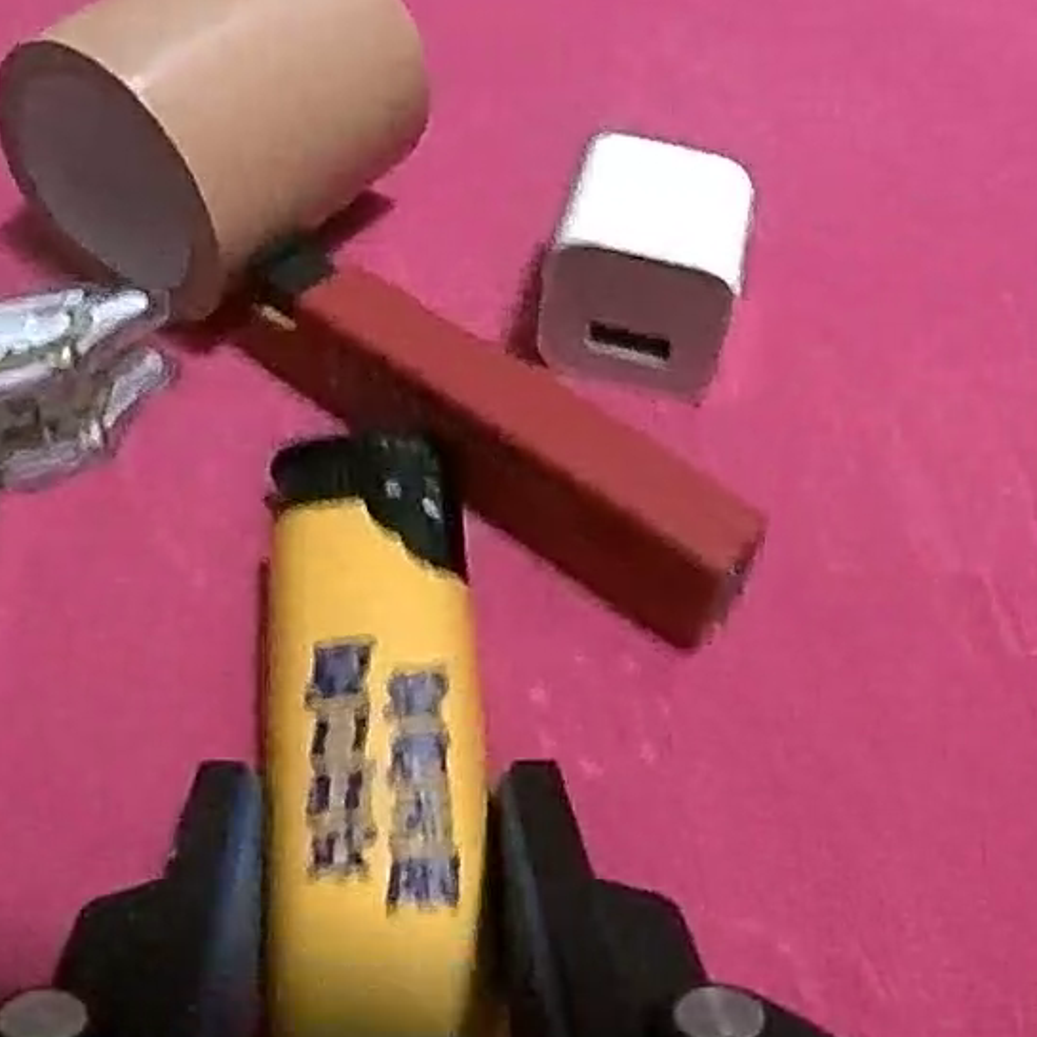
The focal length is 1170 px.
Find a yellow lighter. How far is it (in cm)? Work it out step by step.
Location: (373, 729)
Edge pixels: (258, 766), (486, 753)
Apparent size = √((486 − 258)² + (766 − 753)²) = 228 px
Physical size ≈ 2.4 cm
Depth = focal length × physical size ÷ apparent size = 1170 × 2.4 ÷ 228 = 12.3 cm
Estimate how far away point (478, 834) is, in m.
0.114
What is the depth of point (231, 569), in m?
0.153
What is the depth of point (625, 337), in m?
0.165
